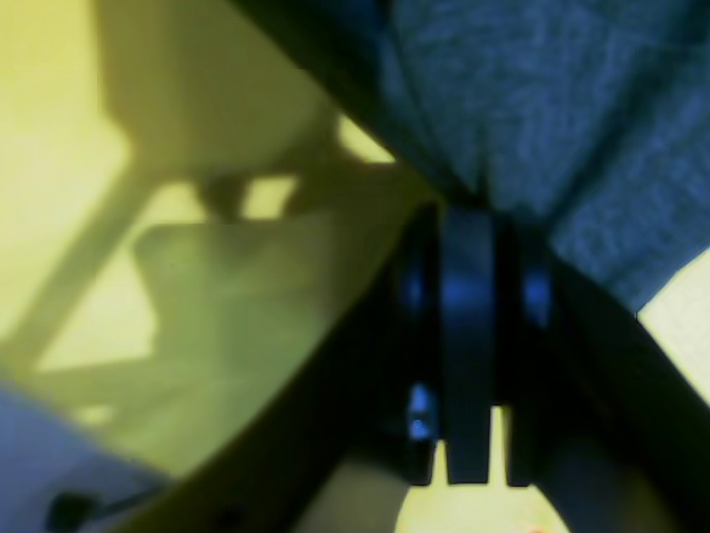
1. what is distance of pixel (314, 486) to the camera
64 millimetres
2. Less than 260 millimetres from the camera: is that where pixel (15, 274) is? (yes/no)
yes
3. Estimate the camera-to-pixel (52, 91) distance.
117 millimetres
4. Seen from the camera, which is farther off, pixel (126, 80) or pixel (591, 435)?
pixel (126, 80)
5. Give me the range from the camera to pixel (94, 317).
144 millimetres
